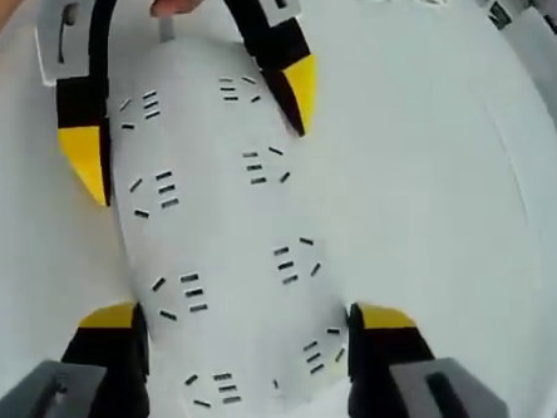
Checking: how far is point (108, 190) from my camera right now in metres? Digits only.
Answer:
0.118
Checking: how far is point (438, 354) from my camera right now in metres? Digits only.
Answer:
0.157
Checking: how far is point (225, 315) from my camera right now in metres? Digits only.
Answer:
0.102
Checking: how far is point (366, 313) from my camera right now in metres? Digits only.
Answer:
0.101
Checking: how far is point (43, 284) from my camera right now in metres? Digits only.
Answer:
0.103
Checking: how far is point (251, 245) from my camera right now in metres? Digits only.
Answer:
0.113
